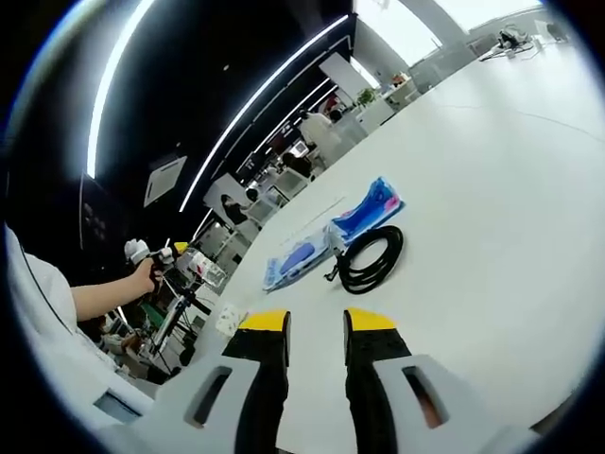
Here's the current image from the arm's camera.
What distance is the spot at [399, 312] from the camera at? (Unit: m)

0.174 m, roughly.

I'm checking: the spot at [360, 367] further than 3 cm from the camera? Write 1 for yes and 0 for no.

1

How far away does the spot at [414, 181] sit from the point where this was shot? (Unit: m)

0.332 m or so.

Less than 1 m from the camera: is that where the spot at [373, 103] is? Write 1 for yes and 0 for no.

0

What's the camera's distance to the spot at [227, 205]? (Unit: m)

Roughly 3.642 m.

